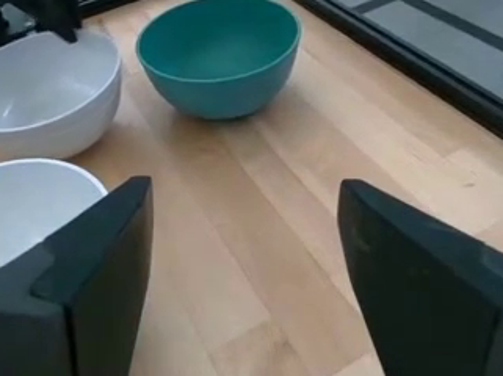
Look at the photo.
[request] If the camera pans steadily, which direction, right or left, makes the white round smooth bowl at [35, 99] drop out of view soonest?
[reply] right
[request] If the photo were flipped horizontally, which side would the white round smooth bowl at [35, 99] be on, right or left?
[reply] right
